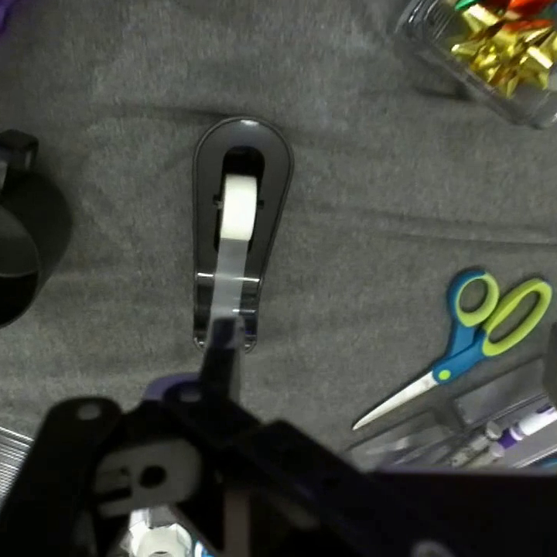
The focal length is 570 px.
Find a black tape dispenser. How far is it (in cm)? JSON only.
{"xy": [244, 134], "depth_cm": 34.9}
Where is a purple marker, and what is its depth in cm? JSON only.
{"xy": [531, 423], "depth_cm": 49.1}
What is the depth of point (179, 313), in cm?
45.3
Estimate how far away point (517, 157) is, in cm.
44.3
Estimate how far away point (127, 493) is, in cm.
11.1
